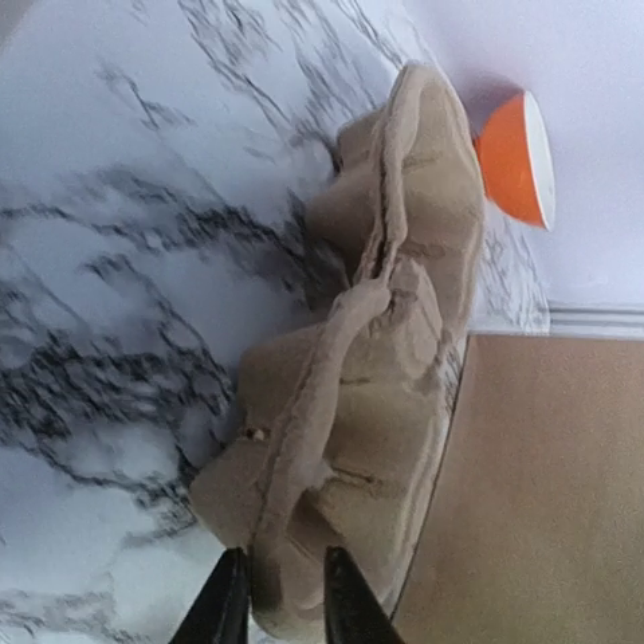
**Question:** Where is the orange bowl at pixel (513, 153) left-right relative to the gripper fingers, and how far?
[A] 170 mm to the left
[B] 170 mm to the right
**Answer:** [B]

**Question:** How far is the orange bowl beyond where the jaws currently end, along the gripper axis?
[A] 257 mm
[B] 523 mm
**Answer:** [A]

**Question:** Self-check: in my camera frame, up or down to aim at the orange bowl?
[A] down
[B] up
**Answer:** [B]

